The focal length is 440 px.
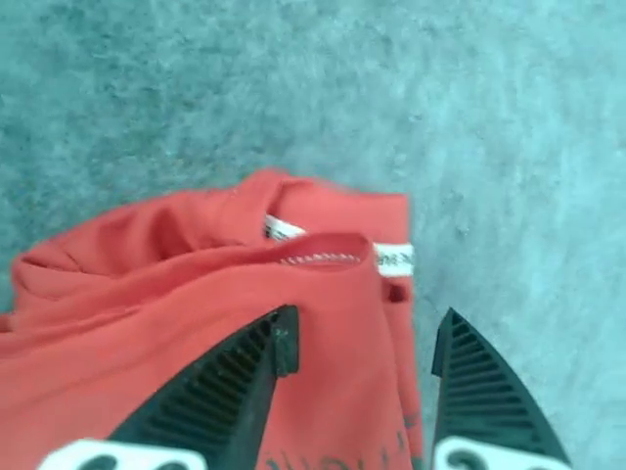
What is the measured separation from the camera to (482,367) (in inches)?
3.93

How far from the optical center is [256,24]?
0.465 ft

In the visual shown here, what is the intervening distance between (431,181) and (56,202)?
0.131m

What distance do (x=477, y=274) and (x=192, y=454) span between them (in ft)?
0.478

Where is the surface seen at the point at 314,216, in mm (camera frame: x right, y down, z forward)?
(-3, -6, 140)

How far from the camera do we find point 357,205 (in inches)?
5.64

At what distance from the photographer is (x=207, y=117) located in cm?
14.4

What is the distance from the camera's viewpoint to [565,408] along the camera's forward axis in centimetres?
22.2

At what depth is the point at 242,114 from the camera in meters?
0.147

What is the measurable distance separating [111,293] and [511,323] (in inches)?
6.46

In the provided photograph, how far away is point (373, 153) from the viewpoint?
16.3 cm

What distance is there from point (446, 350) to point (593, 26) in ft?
0.492

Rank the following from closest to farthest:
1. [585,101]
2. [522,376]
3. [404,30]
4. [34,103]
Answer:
[34,103] → [404,30] → [585,101] → [522,376]

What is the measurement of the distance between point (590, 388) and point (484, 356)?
16.2 cm

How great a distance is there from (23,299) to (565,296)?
0.693 ft

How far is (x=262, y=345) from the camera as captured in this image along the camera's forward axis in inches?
4.35

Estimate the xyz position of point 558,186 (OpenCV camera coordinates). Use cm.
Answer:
(10.0, -2.1, 18.8)

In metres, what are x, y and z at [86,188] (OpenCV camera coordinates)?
(-0.075, -0.015, 0.141)

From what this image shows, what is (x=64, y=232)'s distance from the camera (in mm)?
143

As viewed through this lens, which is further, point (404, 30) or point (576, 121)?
point (576, 121)

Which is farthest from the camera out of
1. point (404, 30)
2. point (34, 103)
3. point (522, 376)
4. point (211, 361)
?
point (522, 376)

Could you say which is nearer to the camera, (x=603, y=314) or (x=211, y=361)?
(x=211, y=361)

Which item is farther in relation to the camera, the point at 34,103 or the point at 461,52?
the point at 461,52
